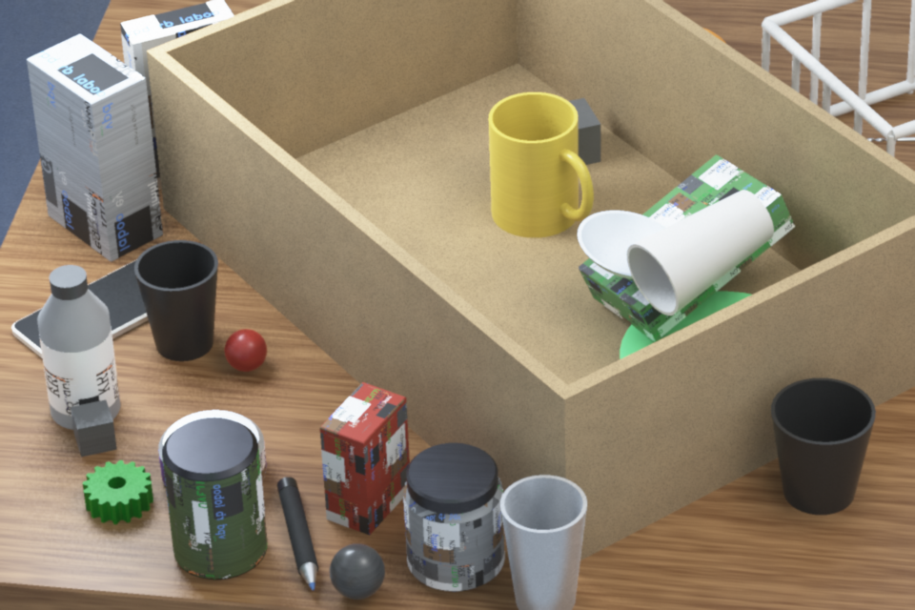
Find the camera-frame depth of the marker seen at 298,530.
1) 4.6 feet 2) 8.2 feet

2

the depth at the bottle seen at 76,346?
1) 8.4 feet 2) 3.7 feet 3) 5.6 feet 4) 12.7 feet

1

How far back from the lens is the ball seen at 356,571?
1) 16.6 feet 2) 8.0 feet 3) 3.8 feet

2

